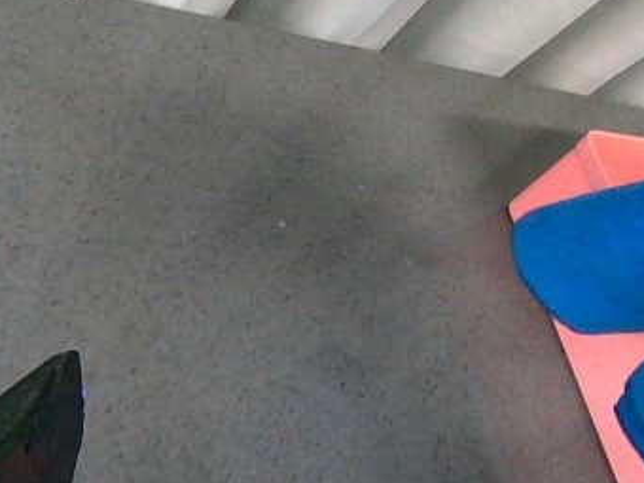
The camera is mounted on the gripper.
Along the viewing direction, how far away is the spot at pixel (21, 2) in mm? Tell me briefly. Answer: 490 millimeters.
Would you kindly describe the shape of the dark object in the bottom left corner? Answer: Tapered, with a narrow tip
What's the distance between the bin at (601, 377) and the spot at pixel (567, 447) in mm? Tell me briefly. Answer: Approximately 61 millimeters.
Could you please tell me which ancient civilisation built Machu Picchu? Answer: The Inca
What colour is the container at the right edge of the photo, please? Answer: The container is a salmon pink colour.
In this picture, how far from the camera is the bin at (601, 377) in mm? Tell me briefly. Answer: About 575 millimeters from the camera.
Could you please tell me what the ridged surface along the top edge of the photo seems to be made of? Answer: It seems to be made of corrugated sheet, perhaps metal or plastic.
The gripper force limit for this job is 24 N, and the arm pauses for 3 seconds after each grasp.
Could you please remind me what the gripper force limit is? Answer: 24 N
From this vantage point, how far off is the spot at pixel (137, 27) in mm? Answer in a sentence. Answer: It's 536 millimeters away.
